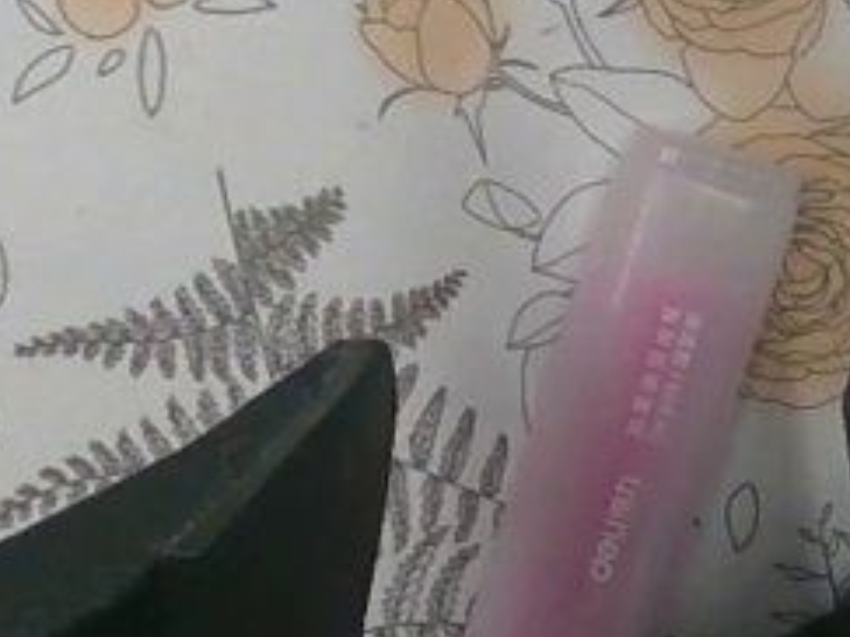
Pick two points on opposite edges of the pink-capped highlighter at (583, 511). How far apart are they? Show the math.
Physical size ≈ 2.4 cm
Opposite edges: (507, 488), (687, 544)
Apparent size = √((687 − 507)² + (544 − 488)²) = 189 px
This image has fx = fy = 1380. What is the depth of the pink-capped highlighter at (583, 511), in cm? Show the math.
Depth = focal length × physical size ÷ apparent size = 1380 × 2.4 ÷ 189 = 17.5 cm
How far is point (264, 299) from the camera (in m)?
0.183
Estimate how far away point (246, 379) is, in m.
0.184
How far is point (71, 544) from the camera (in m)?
0.089
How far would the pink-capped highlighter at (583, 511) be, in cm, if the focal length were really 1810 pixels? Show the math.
Depth = focal length × physical size ÷ apparent size = 1810 × 2.4 ÷ 189 = 23.0 cm
